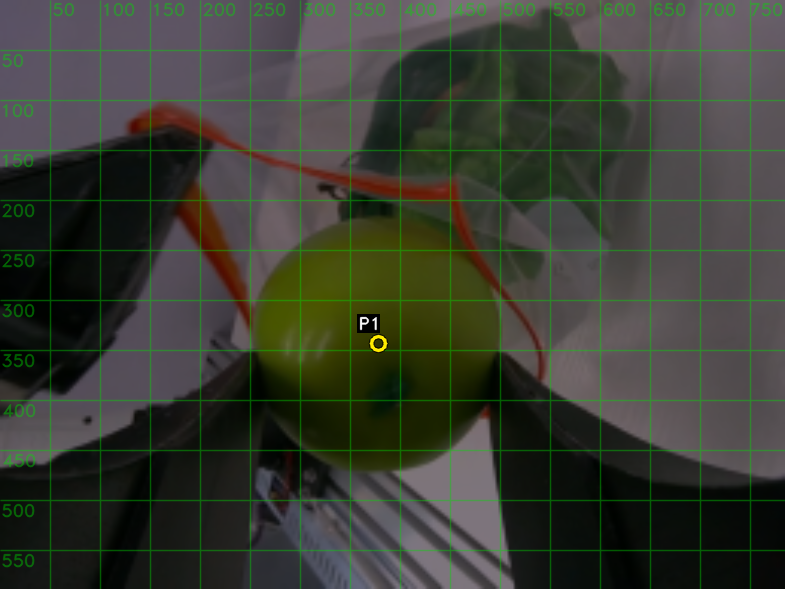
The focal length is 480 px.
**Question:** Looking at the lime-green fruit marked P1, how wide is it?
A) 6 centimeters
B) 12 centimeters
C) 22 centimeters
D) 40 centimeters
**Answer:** A

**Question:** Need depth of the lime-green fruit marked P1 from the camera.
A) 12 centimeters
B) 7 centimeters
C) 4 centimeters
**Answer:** A

